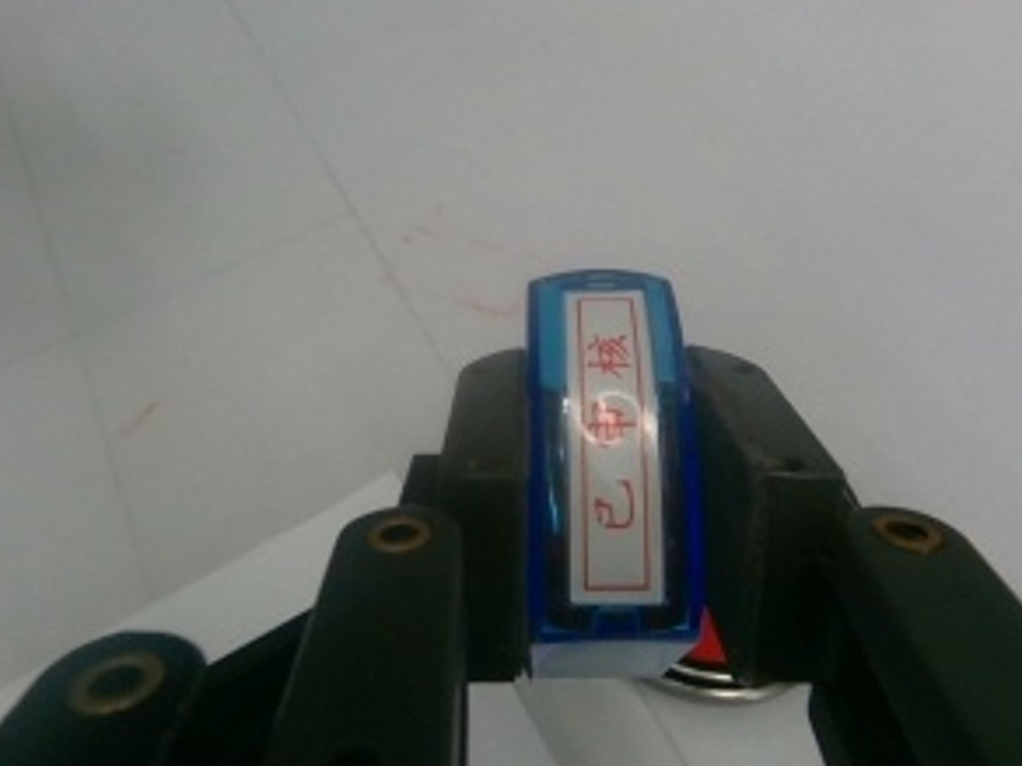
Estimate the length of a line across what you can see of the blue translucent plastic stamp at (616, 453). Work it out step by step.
Real span ≈ 4.7 cm
Edge pixels: (616, 274), (616, 673)
Apparent span = 673 - 274 = 399 px
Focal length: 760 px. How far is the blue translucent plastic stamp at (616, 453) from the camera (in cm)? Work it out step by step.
Distance = focal length · real span / apparent span = 760 · 4.7 / 399 = 9.0 cm
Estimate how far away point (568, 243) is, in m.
0.236
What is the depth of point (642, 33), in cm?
28.7
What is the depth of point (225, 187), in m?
0.257
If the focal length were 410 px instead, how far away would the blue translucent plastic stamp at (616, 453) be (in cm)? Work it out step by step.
Distance = focal length · real span / apparent span = 410 · 4.7 / 399 = 4.8 cm
